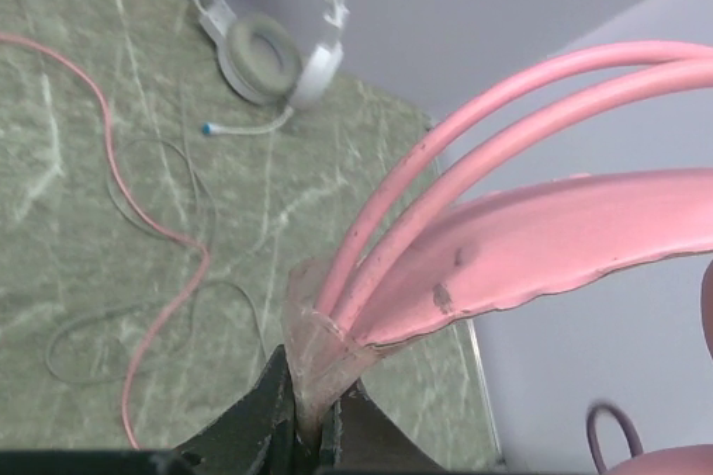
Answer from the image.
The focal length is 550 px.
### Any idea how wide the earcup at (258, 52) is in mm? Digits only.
96

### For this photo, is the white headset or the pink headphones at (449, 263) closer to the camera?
pink headphones

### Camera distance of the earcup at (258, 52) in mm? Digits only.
656

